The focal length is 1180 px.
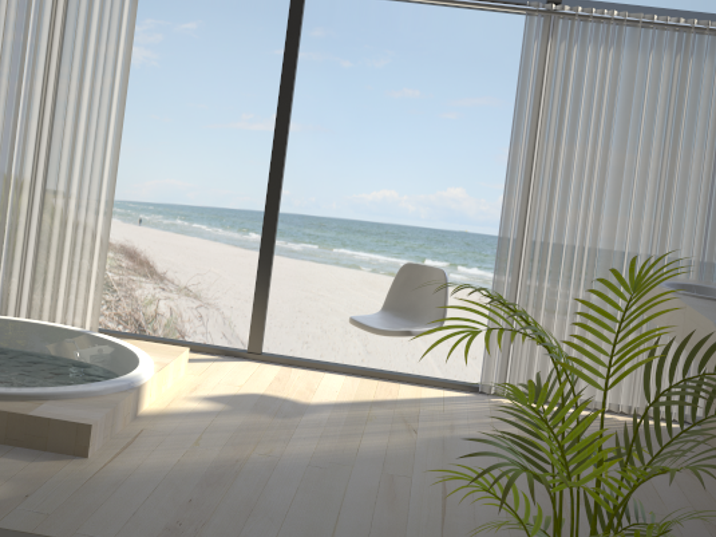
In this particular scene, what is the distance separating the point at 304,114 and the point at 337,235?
1.77 m

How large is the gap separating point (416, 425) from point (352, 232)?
1125cm

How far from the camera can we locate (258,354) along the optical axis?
6570 mm

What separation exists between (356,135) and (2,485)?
42.5 feet

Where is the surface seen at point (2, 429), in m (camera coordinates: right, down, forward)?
(-1.32, 0.59, 4.44)

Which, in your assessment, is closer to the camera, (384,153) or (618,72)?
(618,72)

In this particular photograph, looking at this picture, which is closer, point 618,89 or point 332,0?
point 618,89

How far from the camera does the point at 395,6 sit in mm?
16412

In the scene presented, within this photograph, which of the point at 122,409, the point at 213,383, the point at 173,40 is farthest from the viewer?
the point at 173,40

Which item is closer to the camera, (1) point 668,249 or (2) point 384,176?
(1) point 668,249

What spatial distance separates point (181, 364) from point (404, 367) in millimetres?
11192

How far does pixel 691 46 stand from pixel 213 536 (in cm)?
371

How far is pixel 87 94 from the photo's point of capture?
252 inches

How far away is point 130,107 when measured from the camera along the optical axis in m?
16.1

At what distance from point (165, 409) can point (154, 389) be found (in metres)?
0.14

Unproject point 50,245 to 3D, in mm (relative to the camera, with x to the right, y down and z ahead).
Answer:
(-1688, -124, 6458)

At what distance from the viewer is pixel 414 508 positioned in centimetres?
438

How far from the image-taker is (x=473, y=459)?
202 inches

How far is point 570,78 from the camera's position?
616 centimetres

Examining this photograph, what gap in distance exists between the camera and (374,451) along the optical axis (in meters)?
5.05

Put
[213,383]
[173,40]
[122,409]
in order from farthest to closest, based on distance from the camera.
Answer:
[173,40] > [213,383] > [122,409]

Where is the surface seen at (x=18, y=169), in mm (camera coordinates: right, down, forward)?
(-1885, -545, 6479)

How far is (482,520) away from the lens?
14.3 ft
